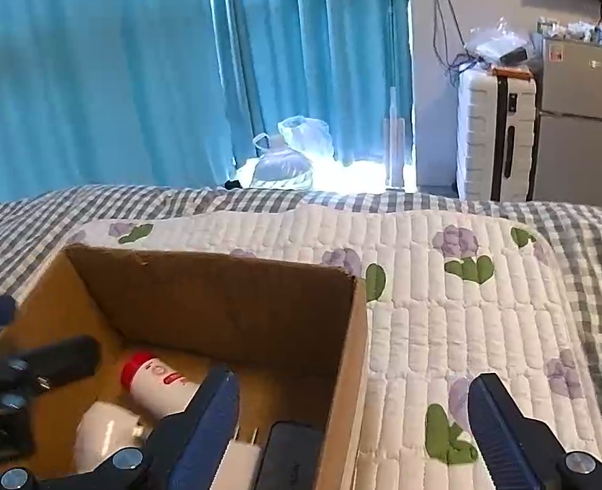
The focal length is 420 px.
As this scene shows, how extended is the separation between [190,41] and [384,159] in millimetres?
1147

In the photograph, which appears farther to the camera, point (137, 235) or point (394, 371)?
point (137, 235)

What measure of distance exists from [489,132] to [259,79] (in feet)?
4.01

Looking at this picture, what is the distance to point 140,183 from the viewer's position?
152.5 centimetres

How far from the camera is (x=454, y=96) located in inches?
70.25

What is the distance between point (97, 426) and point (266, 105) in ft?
6.91

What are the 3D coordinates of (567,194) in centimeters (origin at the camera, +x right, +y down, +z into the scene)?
(108.6, -22.1, 146.7)

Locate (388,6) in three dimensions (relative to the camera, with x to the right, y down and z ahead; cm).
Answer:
(38.3, -114.6, 174.2)

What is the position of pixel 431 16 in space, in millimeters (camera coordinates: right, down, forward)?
(553, -1044, 1632)

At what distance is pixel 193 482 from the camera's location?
8.1 cm

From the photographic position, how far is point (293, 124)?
78.25 inches

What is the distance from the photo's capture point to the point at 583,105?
1261 mm

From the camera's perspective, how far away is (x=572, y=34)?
4.026ft

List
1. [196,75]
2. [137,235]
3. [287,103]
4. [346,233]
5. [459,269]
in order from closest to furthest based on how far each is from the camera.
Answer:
[459,269] → [346,233] → [137,235] → [196,75] → [287,103]

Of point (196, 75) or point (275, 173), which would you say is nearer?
point (275, 173)

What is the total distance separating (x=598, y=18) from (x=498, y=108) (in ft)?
2.52

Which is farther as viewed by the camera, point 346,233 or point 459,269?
point 346,233

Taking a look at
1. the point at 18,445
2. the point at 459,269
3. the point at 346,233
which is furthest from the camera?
the point at 346,233

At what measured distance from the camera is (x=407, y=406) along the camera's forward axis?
260mm

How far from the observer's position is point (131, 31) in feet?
4.41

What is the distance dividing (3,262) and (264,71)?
187.5 centimetres

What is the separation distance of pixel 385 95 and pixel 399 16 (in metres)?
0.41

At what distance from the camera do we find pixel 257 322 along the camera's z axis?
275 mm
